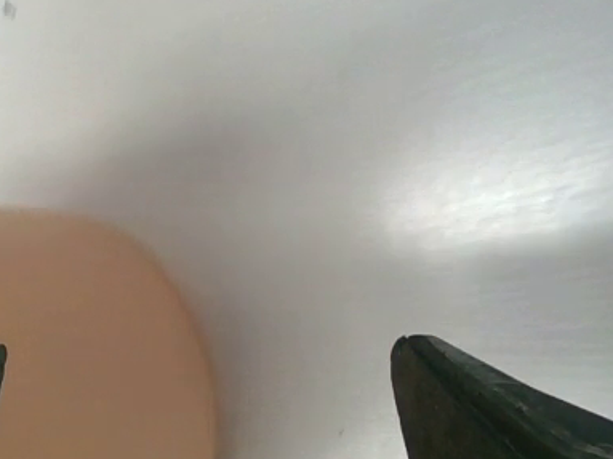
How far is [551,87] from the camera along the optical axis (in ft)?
0.837

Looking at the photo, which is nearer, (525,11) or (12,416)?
(12,416)

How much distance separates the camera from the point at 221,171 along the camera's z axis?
0.323 meters

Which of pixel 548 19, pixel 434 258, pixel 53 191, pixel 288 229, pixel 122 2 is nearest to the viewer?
pixel 548 19

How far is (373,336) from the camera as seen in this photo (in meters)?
0.291

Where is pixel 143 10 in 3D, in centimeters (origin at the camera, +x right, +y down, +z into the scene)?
(-8.2, -11.0, 34.2)

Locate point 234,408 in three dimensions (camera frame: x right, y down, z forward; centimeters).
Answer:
(-3.5, 8.6, 32.5)

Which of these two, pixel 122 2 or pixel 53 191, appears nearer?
pixel 122 2

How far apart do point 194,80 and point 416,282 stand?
0.141 m

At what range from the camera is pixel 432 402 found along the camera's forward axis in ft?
0.411

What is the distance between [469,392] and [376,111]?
190 mm

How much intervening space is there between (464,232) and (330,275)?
5.9 centimetres

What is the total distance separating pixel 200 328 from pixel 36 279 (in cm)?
9.1

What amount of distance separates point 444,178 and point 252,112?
92 mm

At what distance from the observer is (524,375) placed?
263 millimetres

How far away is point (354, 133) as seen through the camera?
0.291 m

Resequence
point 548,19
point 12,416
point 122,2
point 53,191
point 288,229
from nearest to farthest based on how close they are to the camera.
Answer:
1. point 12,416
2. point 548,19
3. point 288,229
4. point 122,2
5. point 53,191

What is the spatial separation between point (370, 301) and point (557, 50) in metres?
0.115

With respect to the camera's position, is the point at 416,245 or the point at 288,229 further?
the point at 288,229

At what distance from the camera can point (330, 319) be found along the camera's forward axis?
0.299 metres

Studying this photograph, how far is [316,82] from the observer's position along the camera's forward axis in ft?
0.978

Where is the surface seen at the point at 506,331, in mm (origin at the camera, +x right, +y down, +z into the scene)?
(72, 38, 265)

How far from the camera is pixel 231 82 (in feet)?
1.046
